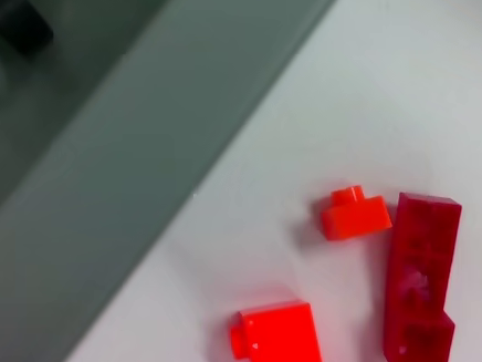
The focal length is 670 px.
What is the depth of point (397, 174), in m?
0.20
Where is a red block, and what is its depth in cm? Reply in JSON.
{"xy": [276, 337], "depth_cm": 18.5}
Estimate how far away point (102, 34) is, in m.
0.21
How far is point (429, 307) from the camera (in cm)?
19.2
